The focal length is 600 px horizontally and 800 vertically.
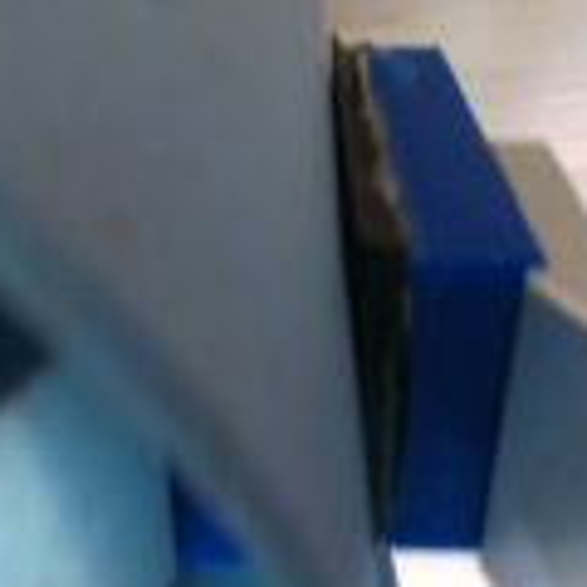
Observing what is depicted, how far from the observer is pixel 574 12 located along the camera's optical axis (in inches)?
4.97

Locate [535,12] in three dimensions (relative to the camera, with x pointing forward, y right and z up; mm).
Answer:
(126, 50, 44)

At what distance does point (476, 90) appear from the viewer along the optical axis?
0.134m

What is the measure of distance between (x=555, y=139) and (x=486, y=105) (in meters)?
0.018

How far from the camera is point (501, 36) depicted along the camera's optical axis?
0.128m

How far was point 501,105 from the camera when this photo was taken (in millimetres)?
136

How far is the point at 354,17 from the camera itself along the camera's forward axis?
126 mm

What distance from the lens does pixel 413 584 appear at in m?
0.224

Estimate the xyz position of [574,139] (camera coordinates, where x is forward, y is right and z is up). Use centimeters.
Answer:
(14.0, 6.4, 2.6)

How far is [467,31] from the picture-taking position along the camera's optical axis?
0.128 meters

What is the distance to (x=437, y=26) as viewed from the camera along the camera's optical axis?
5.01 inches

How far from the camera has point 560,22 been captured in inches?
5.00

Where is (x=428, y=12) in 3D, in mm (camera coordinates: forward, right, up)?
(126, 28, 43)
